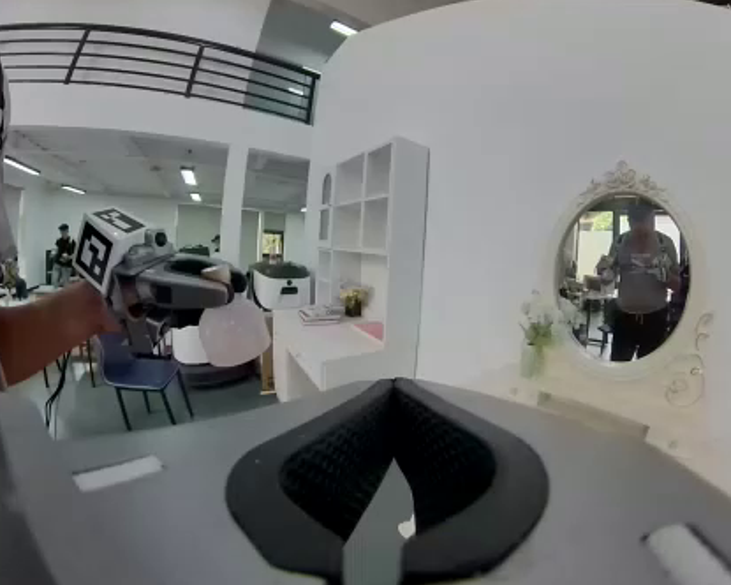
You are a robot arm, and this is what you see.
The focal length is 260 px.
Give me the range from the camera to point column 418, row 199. 4.7 feet.
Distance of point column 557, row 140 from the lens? 2.6 feet.
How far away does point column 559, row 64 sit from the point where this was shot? 2.3 feet.
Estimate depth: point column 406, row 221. 4.7 feet.
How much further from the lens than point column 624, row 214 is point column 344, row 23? 8.3 feet.
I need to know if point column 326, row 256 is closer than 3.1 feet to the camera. No.
